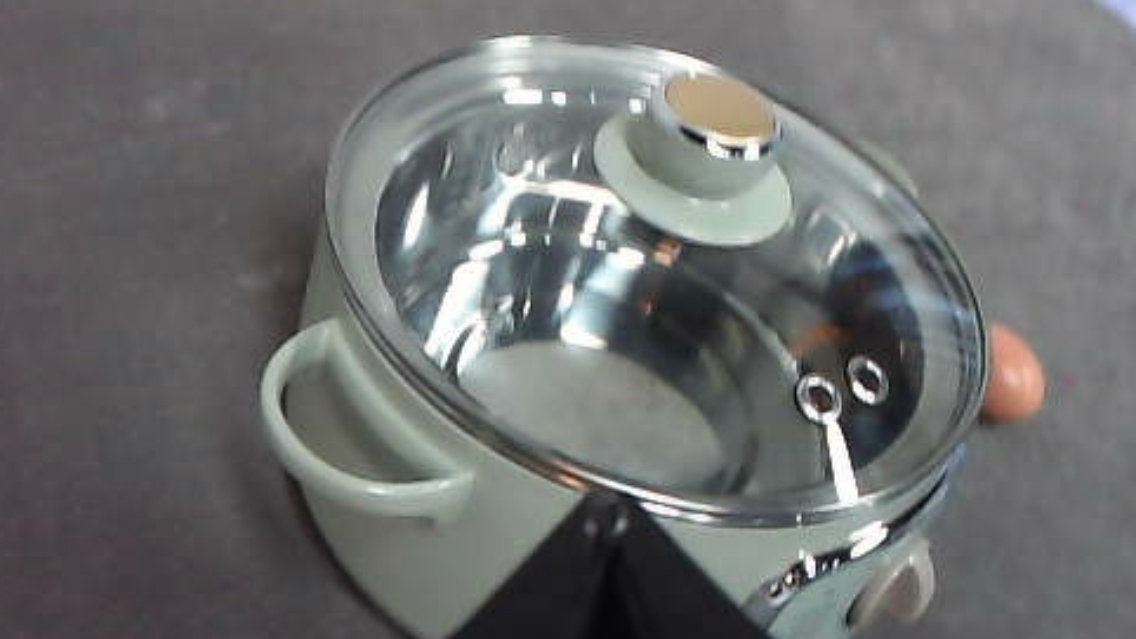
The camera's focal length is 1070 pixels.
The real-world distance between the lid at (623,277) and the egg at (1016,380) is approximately 22 cm.
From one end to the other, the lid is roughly 23 cm.
